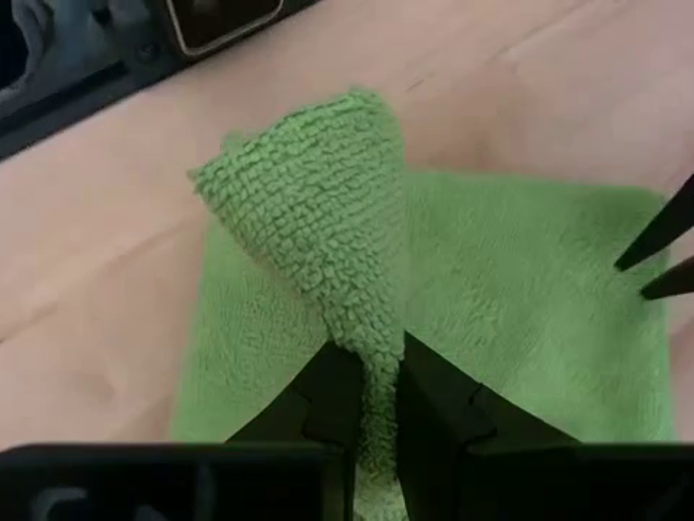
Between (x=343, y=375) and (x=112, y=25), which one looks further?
(x=112, y=25)

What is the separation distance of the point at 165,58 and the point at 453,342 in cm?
14.8

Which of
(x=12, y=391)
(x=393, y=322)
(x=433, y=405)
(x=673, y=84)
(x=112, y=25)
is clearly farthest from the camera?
(x=673, y=84)

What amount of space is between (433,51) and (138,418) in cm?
17.9

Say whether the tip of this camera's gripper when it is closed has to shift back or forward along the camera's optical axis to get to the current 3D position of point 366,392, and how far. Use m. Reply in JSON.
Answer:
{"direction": "back", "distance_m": 0.023}

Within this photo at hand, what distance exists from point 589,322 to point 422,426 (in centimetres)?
13.2

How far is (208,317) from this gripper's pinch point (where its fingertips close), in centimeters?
7.8

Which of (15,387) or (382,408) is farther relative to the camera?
(15,387)

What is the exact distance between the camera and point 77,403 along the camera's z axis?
15.4 cm

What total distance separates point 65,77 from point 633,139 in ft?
0.75

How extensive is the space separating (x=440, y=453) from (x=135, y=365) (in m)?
0.12

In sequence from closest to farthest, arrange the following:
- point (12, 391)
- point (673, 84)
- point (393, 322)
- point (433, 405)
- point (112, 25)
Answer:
point (433, 405) → point (393, 322) → point (12, 391) → point (112, 25) → point (673, 84)

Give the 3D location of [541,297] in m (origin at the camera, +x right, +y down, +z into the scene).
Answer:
(0.073, 0.014, 0.178)

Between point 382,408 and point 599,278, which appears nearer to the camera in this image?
point 382,408

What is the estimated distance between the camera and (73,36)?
0.17m

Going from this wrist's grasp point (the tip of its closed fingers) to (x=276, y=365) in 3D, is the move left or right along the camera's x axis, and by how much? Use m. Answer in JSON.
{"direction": "left", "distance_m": 0.031}

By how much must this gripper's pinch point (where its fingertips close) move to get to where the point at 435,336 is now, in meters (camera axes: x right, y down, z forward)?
(0.024, 0.007, 0.056)

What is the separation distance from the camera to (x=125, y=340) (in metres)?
0.16

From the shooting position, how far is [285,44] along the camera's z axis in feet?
0.61

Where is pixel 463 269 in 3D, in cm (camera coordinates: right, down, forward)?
(4.2, 0.3, 17.2)

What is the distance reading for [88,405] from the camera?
15.5 centimetres

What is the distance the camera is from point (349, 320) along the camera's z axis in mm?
91

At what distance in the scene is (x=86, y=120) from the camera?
16.9 cm

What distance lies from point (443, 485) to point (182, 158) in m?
0.14

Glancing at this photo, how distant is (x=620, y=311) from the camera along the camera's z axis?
186 millimetres

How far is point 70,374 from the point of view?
155 mm

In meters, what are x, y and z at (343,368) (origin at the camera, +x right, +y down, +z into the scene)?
(-0.001, 0.019, 0.082)
